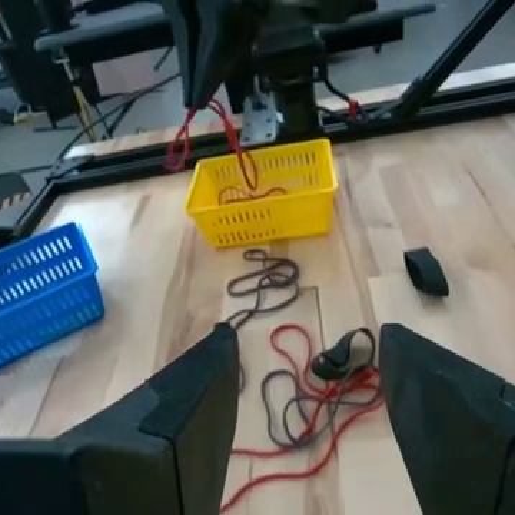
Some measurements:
- Seen through the front of a slide of this image, which side holds the blue basket at (17, 306), left or right?
- Left
- To tow the blue basket at (17, 306) further from the centre of the photo, which side of it should the rope be tied to, right or left?
- Left
